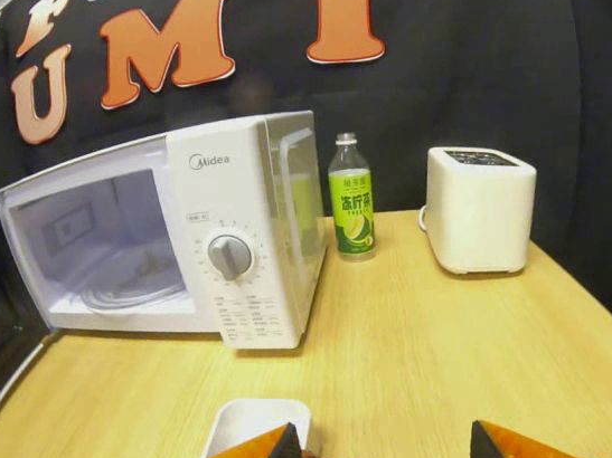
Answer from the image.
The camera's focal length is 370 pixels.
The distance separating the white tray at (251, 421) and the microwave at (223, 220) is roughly 18.1cm.
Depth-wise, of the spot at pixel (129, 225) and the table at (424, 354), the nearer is the table at (424, 354).
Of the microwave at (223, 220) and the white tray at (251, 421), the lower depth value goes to the white tray.
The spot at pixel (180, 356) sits 37.1cm from the camera.
